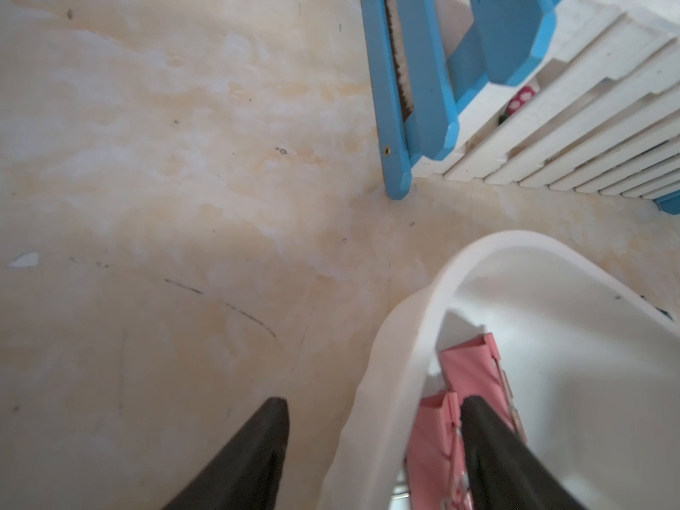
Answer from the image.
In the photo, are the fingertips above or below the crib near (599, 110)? below
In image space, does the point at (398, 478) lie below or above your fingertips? below
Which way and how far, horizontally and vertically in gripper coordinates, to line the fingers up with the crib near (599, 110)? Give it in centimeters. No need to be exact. right by 11, up by 8
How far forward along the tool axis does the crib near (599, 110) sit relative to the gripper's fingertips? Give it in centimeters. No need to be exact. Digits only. 9
